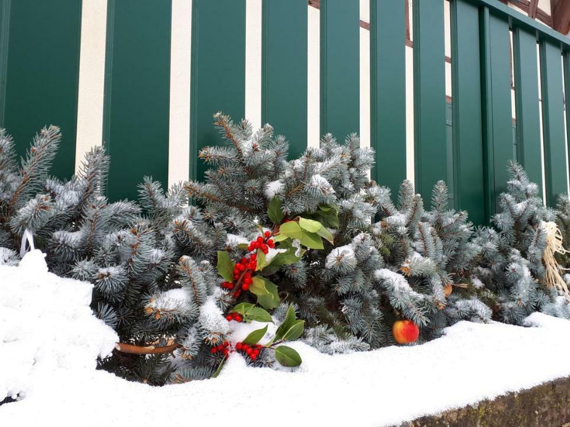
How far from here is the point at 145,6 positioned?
1.11 m

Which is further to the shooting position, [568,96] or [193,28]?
[568,96]

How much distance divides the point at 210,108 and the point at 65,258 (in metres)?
0.53

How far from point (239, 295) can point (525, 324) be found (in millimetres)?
893

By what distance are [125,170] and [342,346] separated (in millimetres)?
621

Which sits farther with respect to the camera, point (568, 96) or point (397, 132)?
point (568, 96)

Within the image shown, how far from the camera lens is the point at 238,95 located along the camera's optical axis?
1.23 metres

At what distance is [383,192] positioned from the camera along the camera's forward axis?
123cm

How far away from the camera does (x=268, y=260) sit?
928mm

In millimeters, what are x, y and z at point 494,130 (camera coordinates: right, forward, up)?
(831, 1761, 328)

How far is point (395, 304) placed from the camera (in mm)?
1029

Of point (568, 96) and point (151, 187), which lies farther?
point (568, 96)

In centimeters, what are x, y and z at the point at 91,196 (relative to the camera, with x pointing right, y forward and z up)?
(-35, 85, 3)

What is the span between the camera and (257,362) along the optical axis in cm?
85

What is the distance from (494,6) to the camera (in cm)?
177

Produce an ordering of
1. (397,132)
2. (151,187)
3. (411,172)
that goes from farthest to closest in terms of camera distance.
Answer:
(411,172), (397,132), (151,187)

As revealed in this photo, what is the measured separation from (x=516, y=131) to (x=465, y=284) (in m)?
0.98

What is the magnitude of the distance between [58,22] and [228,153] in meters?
0.45

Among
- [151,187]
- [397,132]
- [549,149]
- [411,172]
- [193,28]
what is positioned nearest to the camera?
[151,187]

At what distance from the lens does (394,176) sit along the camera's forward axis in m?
1.49

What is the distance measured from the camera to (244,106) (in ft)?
4.12

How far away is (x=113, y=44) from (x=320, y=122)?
1.97 feet

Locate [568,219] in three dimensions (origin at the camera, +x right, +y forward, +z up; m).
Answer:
(1.11, 1.72, -0.02)
